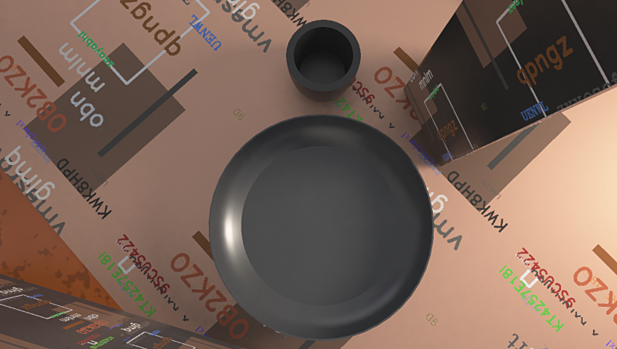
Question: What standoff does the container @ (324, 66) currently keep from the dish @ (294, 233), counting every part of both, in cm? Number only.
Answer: 1.2

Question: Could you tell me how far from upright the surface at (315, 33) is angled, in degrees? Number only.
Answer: 2

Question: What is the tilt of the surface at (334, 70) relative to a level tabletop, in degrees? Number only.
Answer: 0

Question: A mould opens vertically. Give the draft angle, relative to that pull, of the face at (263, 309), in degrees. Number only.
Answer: 38

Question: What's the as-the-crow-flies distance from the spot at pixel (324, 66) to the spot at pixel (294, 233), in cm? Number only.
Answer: 12.1

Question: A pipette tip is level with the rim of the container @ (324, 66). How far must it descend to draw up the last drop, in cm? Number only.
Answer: 3.3

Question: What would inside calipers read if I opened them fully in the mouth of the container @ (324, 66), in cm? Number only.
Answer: 3.8

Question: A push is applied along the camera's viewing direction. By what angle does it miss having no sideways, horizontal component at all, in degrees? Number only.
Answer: 7

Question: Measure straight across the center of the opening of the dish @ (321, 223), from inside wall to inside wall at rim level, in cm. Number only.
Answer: 14.1

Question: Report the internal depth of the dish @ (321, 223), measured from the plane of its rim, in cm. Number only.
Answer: 2.1

